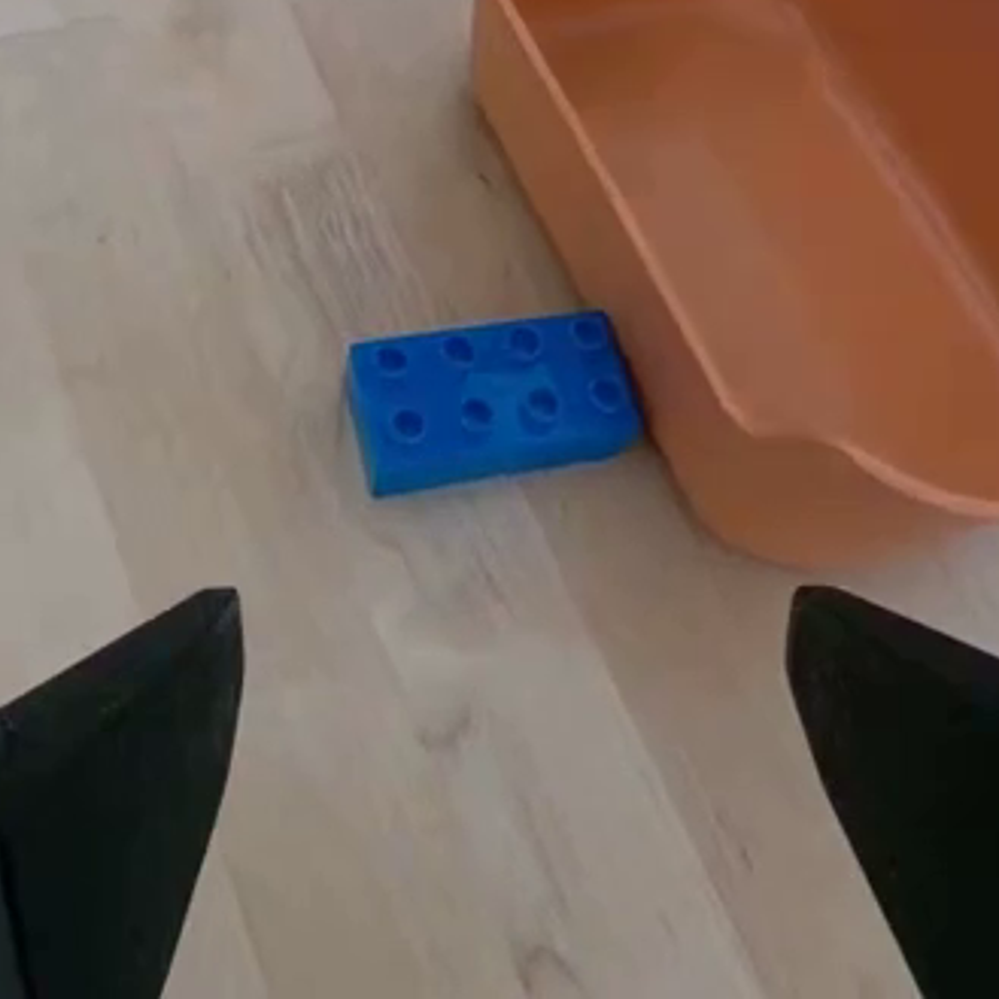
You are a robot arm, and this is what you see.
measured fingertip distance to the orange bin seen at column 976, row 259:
23.7 centimeters
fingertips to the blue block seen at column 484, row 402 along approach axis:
11.5 centimeters
